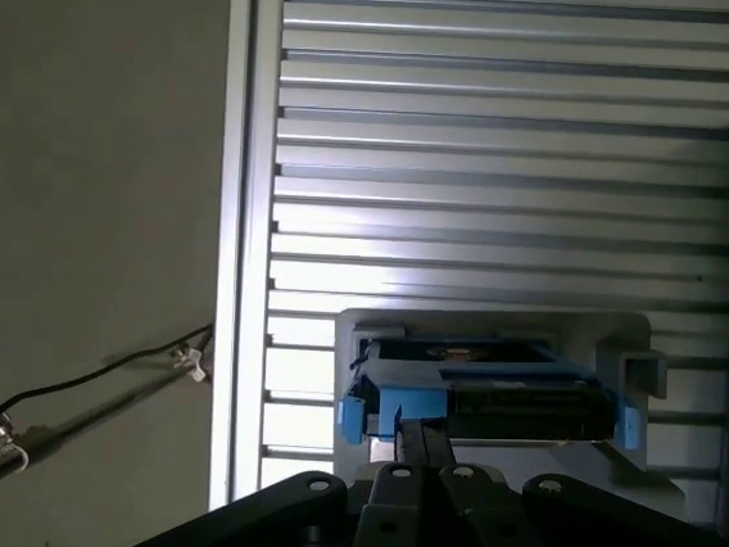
### Camera-to-point at (564, 281) range? (in inches) No need to be exact. Digits only.
14

### Camera-to-disk at (484, 384) range? (in inches) No need to be exact. Digits only.
8

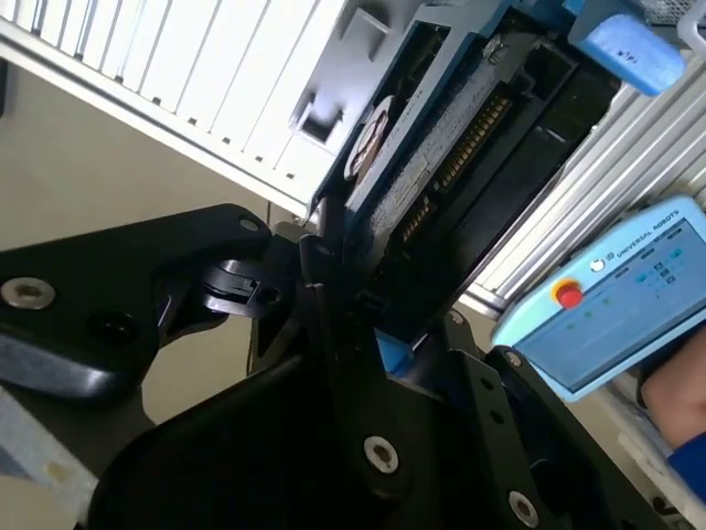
### Camera-to-point at (661, 476) range? (in inches) No need to be exact. Digits only.
34

### Camera-to-disk at (441, 144) range? (in inches) No need to be exact. Digits only.
4

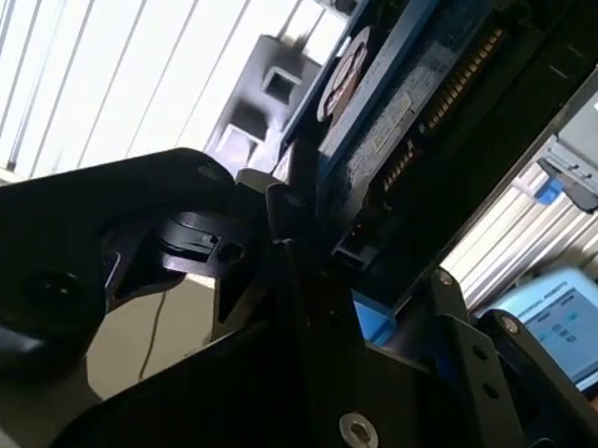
### Camera-to-point at (525, 353) range? (in inches) No need to be exact. Digits only.
4

### Camera-to-lit tablet at (567, 324) range? (in inches) No need to be exact. Digits only.
24

